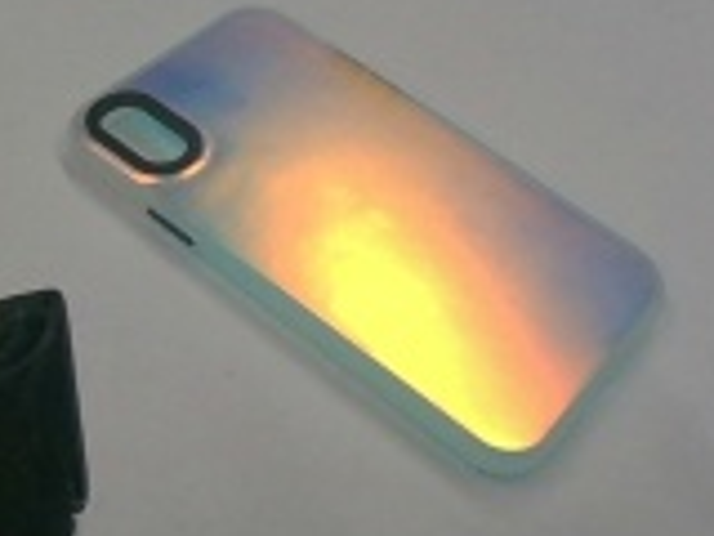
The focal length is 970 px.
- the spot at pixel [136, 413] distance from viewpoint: 21 cm
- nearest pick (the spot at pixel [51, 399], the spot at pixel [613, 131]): The spot at pixel [51, 399]
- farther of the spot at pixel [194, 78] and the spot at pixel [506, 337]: The spot at pixel [194, 78]
